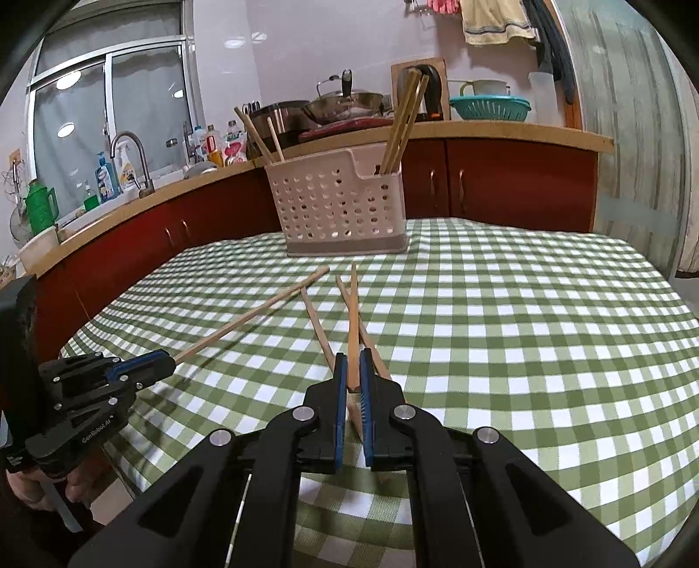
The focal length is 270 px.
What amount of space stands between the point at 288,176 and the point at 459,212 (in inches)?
17.56

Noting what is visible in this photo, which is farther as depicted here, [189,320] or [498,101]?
[498,101]

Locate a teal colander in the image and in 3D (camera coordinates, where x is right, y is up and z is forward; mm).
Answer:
[489,107], at (432, 585, 603)

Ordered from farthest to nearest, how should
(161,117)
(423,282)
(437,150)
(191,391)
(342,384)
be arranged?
1. (161,117)
2. (437,150)
3. (423,282)
4. (191,391)
5. (342,384)

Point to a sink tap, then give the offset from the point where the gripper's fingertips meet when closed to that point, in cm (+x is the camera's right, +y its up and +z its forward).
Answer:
(146,172), offset (-95.1, 60.2, 74.1)

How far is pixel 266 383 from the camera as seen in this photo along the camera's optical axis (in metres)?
0.187

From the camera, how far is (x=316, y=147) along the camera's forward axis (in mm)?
716

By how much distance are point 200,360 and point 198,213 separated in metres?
0.752

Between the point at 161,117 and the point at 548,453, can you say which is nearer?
the point at 548,453

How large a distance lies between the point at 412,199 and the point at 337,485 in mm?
667

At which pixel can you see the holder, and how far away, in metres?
(340, 206), 0.335 metres

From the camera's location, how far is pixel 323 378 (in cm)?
18.6

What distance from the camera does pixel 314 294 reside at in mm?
294

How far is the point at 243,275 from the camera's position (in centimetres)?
38.0

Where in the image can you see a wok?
[342,105]

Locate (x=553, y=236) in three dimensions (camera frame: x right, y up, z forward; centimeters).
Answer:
(32.1, 9.3, 33.1)

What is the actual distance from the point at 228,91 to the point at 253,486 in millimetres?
1865

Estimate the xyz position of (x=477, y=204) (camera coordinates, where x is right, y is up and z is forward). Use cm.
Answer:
(29.9, 21.6, 56.5)

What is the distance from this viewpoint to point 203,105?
1.083 m

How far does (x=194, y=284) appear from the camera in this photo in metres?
0.386

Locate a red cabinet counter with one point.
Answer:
(503, 184)

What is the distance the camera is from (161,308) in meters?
0.339
